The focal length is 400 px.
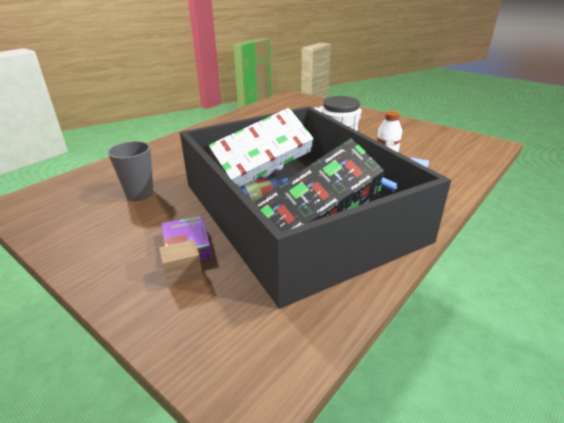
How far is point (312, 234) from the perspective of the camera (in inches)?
20.04

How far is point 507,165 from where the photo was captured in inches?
35.90

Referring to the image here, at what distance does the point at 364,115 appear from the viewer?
46.62 inches

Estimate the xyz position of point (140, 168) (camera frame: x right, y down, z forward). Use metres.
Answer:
(-0.267, -0.081, 0.752)

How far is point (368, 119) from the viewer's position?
1.16 metres

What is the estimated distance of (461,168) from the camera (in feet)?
2.93

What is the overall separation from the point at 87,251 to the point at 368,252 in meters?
0.46

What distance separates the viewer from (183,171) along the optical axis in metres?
0.90

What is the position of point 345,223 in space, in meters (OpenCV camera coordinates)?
(0.085, 0.016, 0.531)

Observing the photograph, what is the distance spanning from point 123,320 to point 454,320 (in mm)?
1362

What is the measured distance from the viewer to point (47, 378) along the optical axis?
1.35 metres

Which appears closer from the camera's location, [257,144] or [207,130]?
[257,144]

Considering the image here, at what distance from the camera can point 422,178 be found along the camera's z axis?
2.097ft

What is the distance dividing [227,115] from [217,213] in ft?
1.93

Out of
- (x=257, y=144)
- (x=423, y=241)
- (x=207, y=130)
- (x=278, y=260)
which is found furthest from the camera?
(x=207, y=130)

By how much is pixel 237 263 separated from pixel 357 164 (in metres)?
0.24

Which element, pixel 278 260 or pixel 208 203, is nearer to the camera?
pixel 278 260

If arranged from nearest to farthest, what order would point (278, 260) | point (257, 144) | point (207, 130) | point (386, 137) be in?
point (278, 260), point (257, 144), point (207, 130), point (386, 137)

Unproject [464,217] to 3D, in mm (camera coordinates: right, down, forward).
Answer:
(337, 11, 733)

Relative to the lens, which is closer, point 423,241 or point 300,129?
point 423,241

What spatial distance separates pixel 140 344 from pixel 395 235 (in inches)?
15.18

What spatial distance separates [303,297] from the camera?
0.56 m

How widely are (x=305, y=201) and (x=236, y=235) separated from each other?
0.413ft
